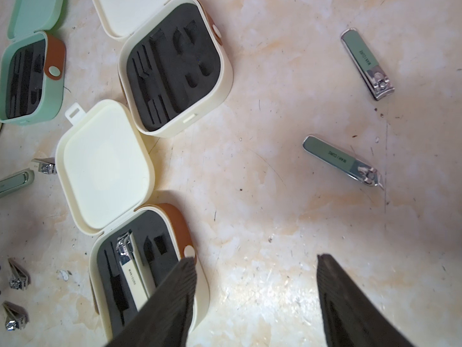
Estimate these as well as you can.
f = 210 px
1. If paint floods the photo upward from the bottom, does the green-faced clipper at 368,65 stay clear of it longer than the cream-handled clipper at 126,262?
Yes.
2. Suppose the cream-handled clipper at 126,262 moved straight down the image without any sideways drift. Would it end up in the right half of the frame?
No.
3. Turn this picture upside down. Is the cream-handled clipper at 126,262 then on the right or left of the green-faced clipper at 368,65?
Right.
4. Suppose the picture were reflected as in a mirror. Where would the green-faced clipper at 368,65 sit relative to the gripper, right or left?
Left.
